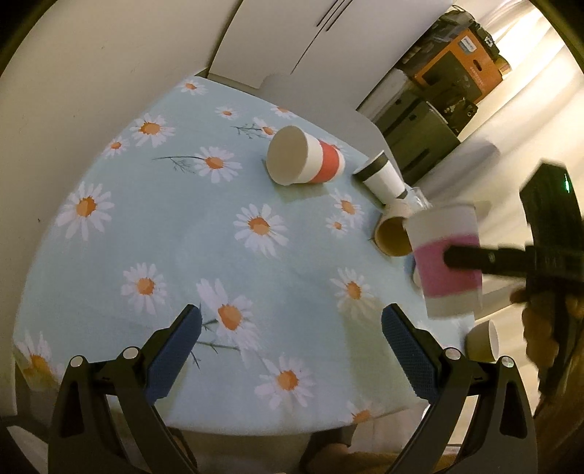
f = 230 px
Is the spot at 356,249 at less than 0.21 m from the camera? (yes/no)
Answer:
no
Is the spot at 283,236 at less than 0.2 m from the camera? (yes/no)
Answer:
no
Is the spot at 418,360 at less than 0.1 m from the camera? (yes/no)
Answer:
yes
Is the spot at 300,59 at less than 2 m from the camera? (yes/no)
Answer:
yes
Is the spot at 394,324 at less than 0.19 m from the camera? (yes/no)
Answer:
yes
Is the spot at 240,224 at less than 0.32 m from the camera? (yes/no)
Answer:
yes
